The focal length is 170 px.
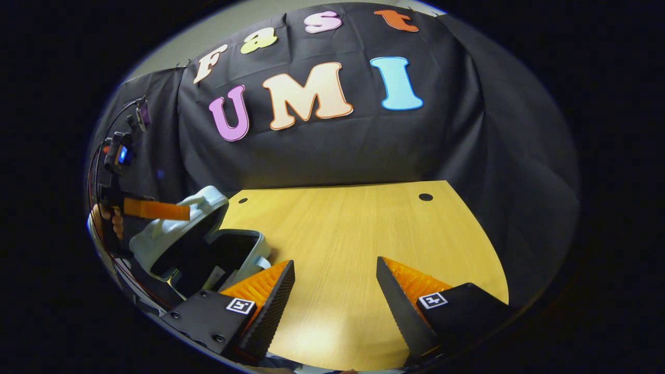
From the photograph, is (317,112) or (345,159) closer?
(317,112)

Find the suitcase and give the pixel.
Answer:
[171, 244]

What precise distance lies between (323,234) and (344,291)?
222mm

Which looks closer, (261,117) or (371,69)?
(371,69)

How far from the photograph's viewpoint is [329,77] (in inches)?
20.87

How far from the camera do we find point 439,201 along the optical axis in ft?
1.751

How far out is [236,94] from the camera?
21.78 inches

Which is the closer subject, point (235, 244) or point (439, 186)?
point (235, 244)

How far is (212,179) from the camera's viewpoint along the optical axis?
2.677ft

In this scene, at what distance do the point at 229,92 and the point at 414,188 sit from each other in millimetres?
1007

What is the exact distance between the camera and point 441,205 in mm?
508

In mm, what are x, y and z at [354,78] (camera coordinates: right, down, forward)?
(90, -521, 524)

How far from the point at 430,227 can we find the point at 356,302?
12.71 inches

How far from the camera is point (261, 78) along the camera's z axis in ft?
1.749

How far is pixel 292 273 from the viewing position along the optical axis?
13.5cm

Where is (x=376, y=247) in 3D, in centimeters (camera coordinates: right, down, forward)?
(11.7, 16.8, 41.0)

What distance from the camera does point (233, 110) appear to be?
1.949 ft

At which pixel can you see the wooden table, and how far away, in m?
(363, 239), 0.447 m

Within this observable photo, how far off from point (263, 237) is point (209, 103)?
33.60 inches
